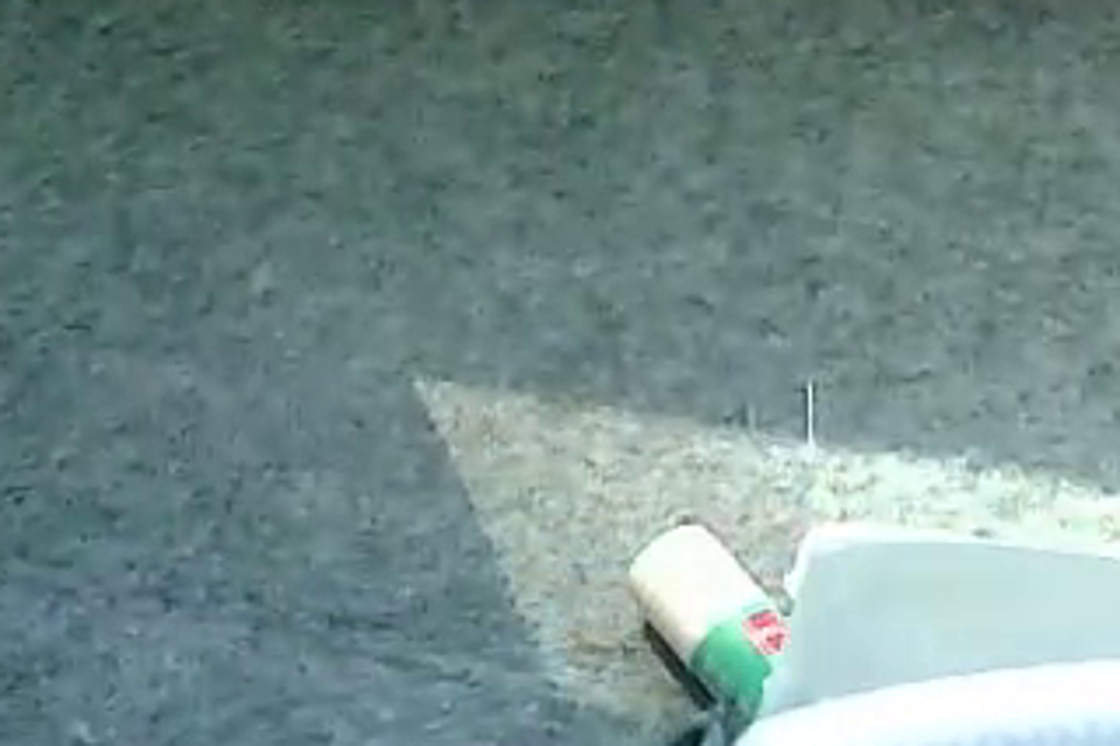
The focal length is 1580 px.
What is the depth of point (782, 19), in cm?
39.1
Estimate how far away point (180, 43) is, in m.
0.39
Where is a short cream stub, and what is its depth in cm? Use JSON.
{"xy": [694, 607], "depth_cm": 30.2}
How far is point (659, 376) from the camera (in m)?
0.34
